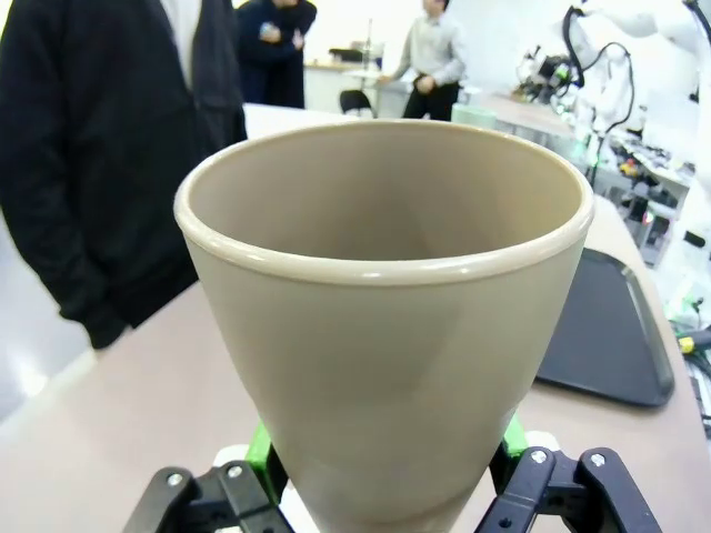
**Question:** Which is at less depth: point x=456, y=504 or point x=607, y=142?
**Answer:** point x=456, y=504

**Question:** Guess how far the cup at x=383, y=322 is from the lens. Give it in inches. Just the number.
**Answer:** 2.1

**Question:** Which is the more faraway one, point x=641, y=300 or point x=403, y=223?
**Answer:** point x=641, y=300

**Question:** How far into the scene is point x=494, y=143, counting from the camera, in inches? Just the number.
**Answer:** 3.8

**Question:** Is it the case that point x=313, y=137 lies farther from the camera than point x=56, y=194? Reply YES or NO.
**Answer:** NO

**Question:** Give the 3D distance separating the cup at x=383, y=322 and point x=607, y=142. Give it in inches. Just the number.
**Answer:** 99.9

